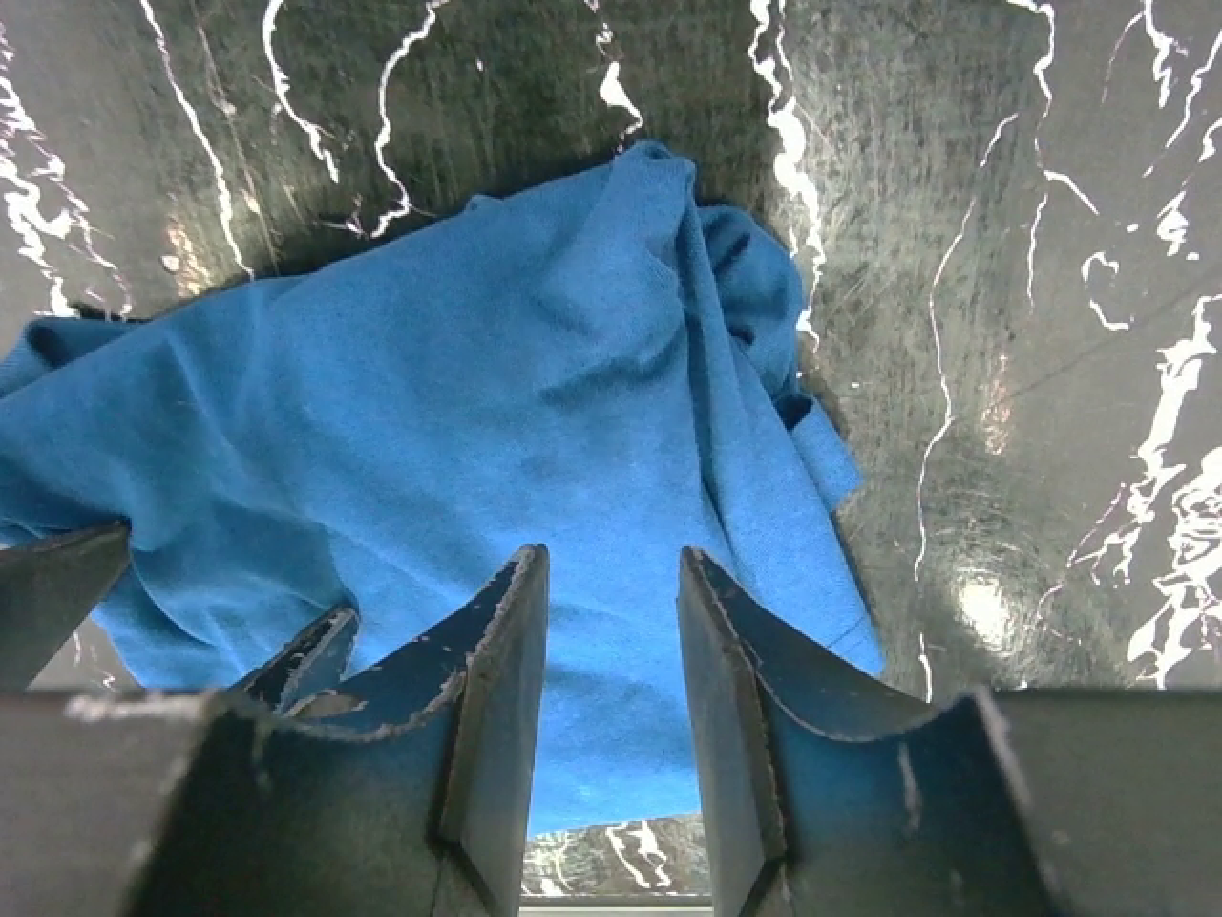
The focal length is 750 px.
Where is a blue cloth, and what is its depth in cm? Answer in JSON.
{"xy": [558, 367], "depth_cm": 16.5}
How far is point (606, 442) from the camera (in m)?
0.172
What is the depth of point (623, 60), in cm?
16.5
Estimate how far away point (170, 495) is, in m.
0.195
